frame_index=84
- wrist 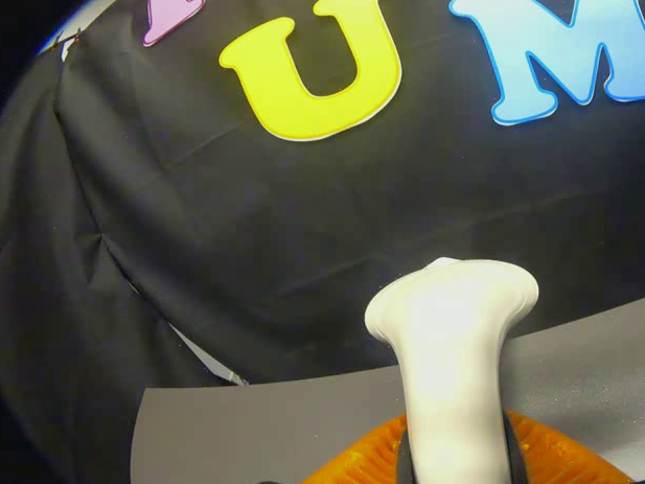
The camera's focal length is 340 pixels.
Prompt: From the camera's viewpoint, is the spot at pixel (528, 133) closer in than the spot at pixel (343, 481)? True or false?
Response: False.

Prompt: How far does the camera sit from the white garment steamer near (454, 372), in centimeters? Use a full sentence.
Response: The photo places the white garment steamer near (454, 372) at a depth of 11.2 cm.

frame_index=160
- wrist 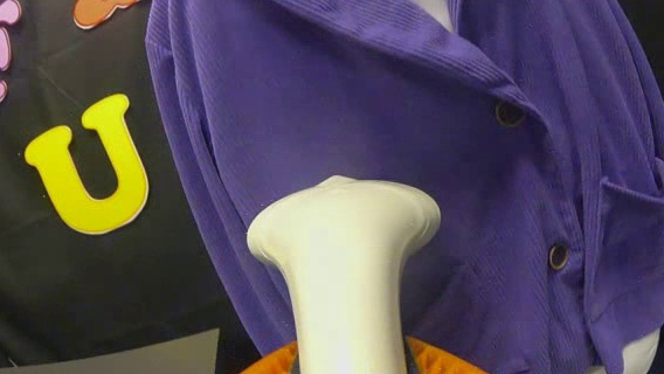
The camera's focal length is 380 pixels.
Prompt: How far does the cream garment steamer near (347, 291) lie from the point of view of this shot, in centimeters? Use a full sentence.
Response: The distance from the camera to the cream garment steamer near (347, 291) is 12.6 cm.

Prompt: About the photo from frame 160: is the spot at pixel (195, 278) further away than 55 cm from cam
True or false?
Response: True.

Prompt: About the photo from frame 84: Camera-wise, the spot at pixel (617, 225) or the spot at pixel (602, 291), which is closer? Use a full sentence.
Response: Comparing the spot at pixel (617, 225) with the spot at pixel (602, 291), the nearer to the camera is the spot at pixel (617, 225).

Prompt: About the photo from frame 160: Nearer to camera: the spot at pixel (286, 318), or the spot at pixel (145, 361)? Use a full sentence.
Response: Of the two, the spot at pixel (286, 318) and the spot at pixel (145, 361), the one nearest the camera is the spot at pixel (286, 318).

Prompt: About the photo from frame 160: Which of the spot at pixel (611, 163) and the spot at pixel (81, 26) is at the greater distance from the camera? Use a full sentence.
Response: Between the spot at pixel (611, 163) and the spot at pixel (81, 26), the more distant from the lens is the spot at pixel (81, 26).

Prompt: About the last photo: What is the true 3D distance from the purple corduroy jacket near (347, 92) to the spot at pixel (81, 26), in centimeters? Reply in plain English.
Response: Straight-line distance, the purple corduroy jacket near (347, 92) to the spot at pixel (81, 26): 87.3 cm.

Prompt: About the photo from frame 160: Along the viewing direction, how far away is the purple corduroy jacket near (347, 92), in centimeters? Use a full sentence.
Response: Measured from the camera, the purple corduroy jacket near (347, 92) is 23.5 cm away.

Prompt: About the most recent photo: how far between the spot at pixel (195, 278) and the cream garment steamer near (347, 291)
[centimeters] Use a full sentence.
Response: Measured point to point, the spot at pixel (195, 278) and the cream garment steamer near (347, 291) are 80.0 cm apart.

